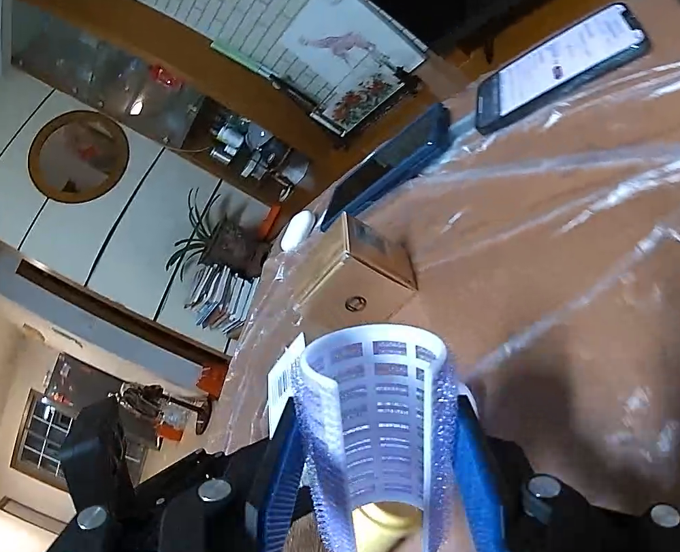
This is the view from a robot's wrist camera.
sensor-to-surface at (79, 359) distance ... 378.0 centimeters
extra depth of the surface at (74, 251) over the surface at (431, 290) ... 141.2 centimeters
measured depth of the surface at (342, 550) ... 10.8 centimeters
d(the surface at (79, 359), the surface at (74, 251)) ... 279.2 centimeters
distance from camera to the surface at (186, 471) ... 28.1 centimeters
